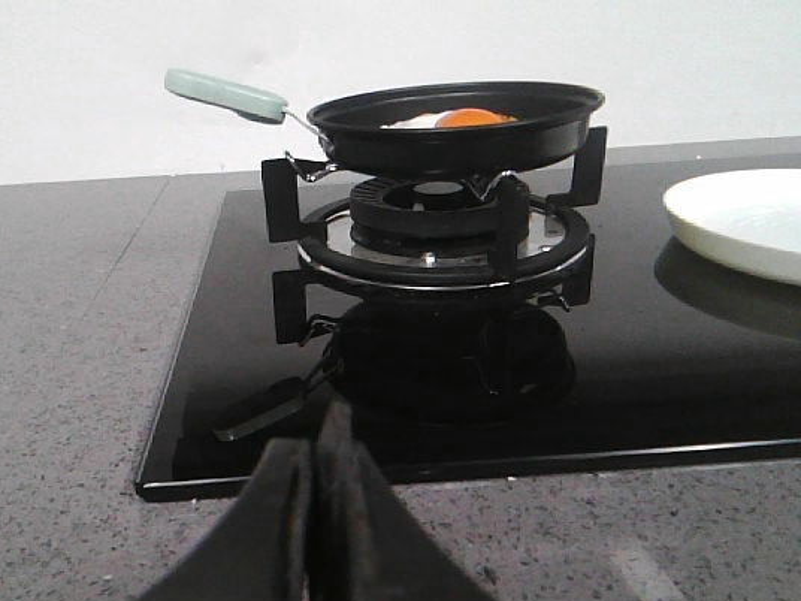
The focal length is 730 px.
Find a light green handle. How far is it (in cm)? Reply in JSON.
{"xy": [254, 103], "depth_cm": 38.5}
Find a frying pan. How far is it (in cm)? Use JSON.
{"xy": [350, 145], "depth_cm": 38.0}
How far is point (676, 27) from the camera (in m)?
0.68
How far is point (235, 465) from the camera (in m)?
0.26
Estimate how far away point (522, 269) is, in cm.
39.2
